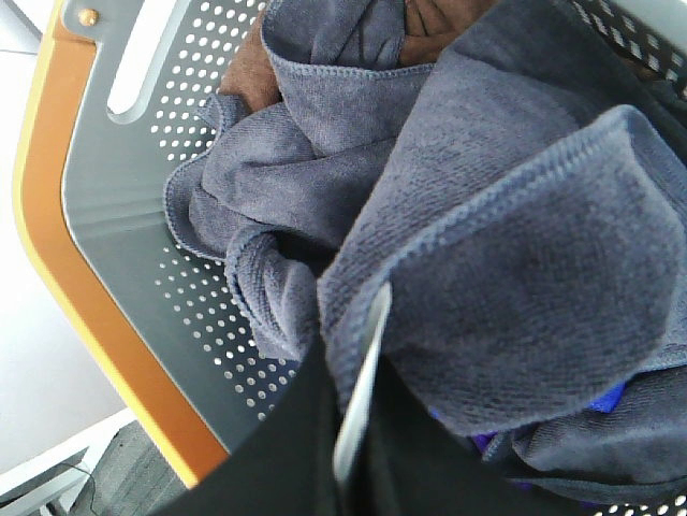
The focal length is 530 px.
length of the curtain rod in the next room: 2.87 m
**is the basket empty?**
no, there are cloths in it

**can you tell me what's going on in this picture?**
a gripper is holding up a dark grey cloth over a perforated laundry basket with more grey and brown cloths inside.

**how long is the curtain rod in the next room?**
2.87 m

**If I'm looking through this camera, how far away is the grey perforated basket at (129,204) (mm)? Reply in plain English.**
Around 337 mm.

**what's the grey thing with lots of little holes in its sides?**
it's a plastic basket holding cloths.

